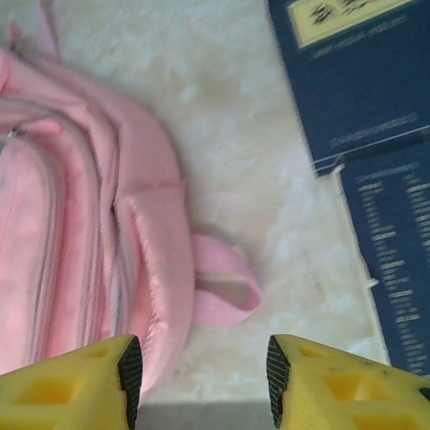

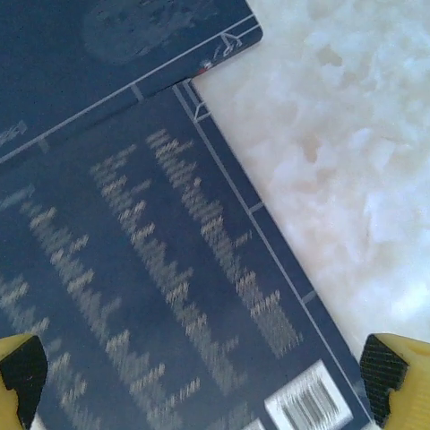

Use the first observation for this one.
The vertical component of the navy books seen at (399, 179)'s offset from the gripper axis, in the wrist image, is 4 mm up.
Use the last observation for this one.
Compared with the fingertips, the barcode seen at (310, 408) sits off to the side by 49 mm to the right.
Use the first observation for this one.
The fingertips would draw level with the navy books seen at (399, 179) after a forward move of 126 mm.
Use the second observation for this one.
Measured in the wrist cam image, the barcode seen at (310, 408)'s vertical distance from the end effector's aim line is 77 mm down.
